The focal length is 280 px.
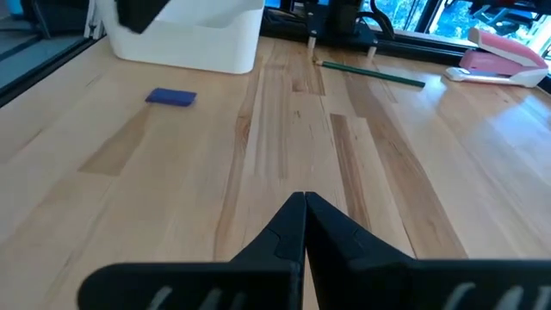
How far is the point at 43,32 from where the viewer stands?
6.789ft

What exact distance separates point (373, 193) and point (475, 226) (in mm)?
87

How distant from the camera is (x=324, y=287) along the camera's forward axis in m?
0.08

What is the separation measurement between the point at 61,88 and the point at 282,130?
0.24 m

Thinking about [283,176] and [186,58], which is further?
[186,58]

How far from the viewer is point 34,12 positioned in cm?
205.7

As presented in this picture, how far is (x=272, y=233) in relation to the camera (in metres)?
0.07

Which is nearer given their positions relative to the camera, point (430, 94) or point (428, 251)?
point (428, 251)

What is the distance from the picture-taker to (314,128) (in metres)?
0.30

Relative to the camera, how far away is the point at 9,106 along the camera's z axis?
10.15 inches

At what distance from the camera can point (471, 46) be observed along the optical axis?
1.799 feet

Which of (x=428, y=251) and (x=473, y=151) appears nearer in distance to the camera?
(x=428, y=251)

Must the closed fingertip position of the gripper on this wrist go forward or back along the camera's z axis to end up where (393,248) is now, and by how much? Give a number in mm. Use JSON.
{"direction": "back", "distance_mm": 44}

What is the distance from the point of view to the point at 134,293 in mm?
36

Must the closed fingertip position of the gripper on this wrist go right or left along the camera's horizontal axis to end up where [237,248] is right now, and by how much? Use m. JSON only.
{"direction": "left", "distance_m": 0.040}

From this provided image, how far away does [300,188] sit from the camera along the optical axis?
0.23m

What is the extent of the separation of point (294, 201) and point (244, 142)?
18.0 centimetres

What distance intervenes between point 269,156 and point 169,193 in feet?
0.30

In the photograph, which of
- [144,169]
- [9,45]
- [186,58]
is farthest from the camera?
[9,45]

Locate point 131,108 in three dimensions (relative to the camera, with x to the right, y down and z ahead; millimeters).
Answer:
(-152, -47, 282)

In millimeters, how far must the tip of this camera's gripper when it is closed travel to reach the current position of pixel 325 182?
138

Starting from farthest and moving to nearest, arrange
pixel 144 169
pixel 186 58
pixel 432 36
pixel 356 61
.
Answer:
pixel 432 36
pixel 356 61
pixel 186 58
pixel 144 169

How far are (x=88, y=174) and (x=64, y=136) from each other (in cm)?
5.7

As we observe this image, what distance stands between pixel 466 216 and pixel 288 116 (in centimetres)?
19.3

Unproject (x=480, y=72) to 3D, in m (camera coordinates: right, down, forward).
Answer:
(0.329, -0.136, 0.455)

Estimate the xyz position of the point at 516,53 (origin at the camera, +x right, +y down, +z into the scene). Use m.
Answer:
(0.374, -0.161, 0.439)

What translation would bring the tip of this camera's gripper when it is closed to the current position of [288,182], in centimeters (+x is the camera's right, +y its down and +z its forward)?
(-0.4, 0.4, 12.9)
